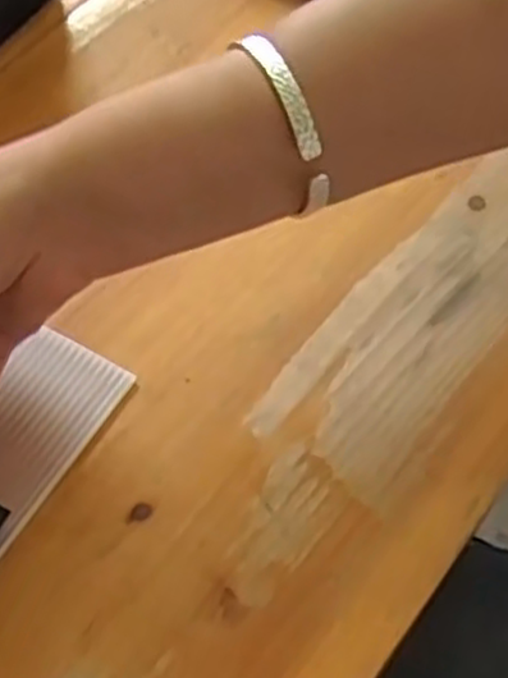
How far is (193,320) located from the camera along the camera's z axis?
1.235 ft

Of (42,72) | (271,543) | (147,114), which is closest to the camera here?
(147,114)

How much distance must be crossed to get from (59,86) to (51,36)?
35 mm

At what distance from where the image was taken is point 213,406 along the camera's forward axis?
35.7 centimetres

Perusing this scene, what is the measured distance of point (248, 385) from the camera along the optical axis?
0.362m

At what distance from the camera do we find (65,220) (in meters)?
0.285

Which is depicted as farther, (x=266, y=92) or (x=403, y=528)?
(x=403, y=528)

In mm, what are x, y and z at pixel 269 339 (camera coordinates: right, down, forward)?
(6, 0, 375)

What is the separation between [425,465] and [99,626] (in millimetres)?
131

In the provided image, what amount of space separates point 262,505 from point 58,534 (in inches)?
2.92

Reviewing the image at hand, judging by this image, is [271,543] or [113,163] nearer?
[113,163]

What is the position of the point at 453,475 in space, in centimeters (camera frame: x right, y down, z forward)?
(7.2, 5.0, 34.4)

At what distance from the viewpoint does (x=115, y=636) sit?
307mm

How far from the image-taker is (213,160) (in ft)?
0.932

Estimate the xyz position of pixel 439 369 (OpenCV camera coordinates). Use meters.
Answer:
(0.072, 0.012, 0.369)

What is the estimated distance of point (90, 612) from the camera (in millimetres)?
310

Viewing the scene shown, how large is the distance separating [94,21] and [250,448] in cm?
25.3

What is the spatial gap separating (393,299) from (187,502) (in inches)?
4.81

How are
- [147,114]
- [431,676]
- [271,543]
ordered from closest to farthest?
[147,114]
[271,543]
[431,676]

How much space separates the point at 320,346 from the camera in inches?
14.71

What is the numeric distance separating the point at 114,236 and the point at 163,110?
1.74 inches

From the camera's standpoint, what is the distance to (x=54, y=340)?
36.7 centimetres

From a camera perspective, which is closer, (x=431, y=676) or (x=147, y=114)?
(x=147, y=114)
